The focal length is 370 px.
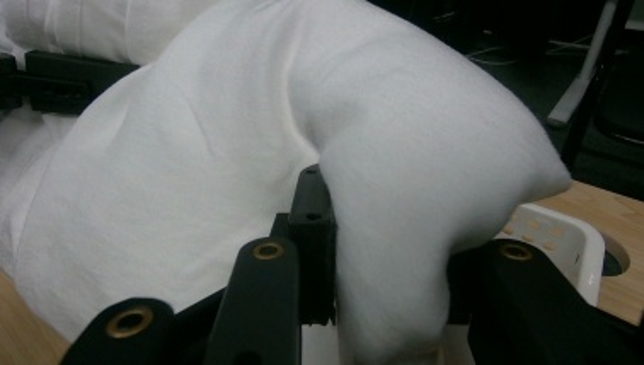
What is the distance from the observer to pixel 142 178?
13.3 cm

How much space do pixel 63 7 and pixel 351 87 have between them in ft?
0.421

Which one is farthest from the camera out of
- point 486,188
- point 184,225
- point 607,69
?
point 607,69

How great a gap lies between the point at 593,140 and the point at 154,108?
1.501 meters

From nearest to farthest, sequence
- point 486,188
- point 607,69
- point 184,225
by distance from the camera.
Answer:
1. point 486,188
2. point 184,225
3. point 607,69

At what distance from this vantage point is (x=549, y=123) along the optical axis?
1.383 meters

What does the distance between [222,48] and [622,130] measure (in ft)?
2.810

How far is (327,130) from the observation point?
83mm

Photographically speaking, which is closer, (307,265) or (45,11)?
(307,265)

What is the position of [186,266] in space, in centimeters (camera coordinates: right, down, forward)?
(-4.2, 2.6, 11.7)

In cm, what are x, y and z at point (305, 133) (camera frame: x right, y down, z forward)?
(-0.4, -1.2, 9.2)

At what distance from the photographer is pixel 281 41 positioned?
9.8 cm

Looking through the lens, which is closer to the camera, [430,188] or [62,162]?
[430,188]

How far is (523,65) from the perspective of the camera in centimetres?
172.7

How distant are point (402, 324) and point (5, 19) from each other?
0.173 meters

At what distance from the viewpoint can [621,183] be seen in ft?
3.595

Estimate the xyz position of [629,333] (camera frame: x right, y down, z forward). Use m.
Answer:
(0.051, 0.025, 0.059)

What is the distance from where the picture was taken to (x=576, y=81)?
1526 millimetres

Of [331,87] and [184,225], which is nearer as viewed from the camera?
[331,87]

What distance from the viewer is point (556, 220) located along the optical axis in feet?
0.833

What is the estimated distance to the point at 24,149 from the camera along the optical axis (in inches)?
6.13

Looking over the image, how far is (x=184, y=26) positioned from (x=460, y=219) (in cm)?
13.1
